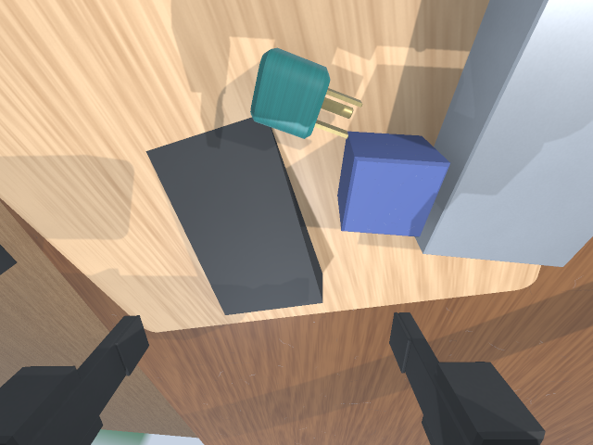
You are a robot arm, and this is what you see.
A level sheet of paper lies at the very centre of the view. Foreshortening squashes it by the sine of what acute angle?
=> About 54°.
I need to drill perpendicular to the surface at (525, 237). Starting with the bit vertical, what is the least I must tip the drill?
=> About 0°.
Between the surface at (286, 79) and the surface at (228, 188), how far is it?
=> About 72 mm.
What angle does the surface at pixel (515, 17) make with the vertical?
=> About 0°.
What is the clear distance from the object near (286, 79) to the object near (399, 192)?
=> About 4 mm.
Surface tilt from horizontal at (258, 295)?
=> About 12°.
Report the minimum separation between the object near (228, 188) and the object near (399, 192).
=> About 24 mm.
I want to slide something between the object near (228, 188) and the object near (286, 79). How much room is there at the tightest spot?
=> About 4 mm.
